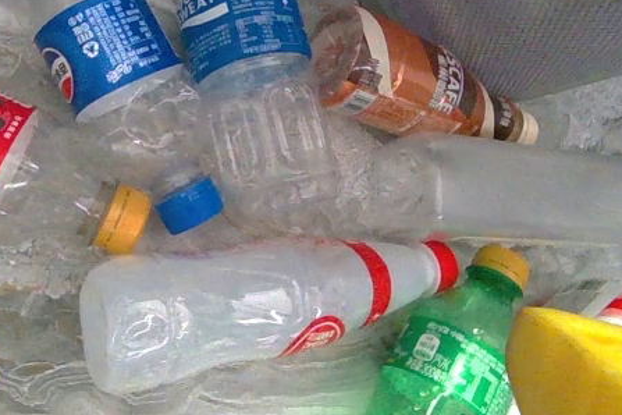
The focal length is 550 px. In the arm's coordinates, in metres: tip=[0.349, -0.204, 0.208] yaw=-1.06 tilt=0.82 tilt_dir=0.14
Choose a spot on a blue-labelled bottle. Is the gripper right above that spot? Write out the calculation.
Blue-labelled bottle: at (262, 119)
Spot straight below the gripper: (125, 322)
Gap right in the image ≈ 0.058 m
Gap up in the image ≈ 0.090 m
Image right, in the arm's axes = (cos(yaw), sin(yaw)) = (cos(-1.06), sin(-1.06)) = (0.489, -0.872)
Image up, in the arm's axes = (-sin(yaw), cos(yaw)) = (0.872, 0.489)
Move = gap right · image right + gap up · image up = 0.058 · (0.489, -0.872) + 0.090 · (0.872, 0.489) = (0.107, -0.007) m
New position = tip + move = (0.349, -0.204) + (0.107, -0.007) = (0.456, -0.211) m
Distance to move = √(0.107² + (-0.007)²) = 0.107 m
Lined up (within 0.02 m)? 0.107 ≥ 0.02, so no
